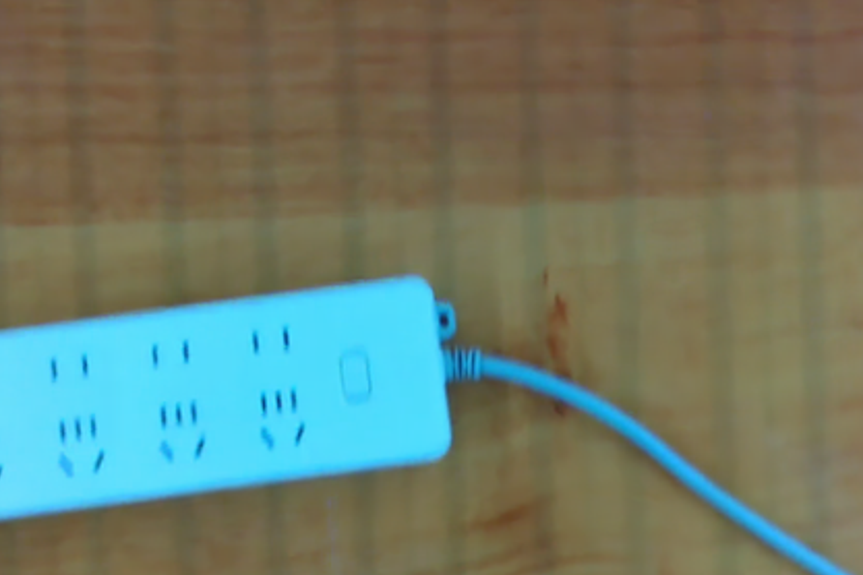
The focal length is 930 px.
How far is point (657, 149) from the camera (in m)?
0.412
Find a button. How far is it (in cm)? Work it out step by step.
Pixel: (361, 373)
Endpoints: (354, 348), (354, 402)
Apparent span = 402 - 348 = 54 px
True span ≈ 2.2 cm
Distance = focal length · true span / apparent span = 930 · 2.2 / 54 = 37.9 cm
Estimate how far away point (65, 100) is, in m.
0.413
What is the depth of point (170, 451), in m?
0.386
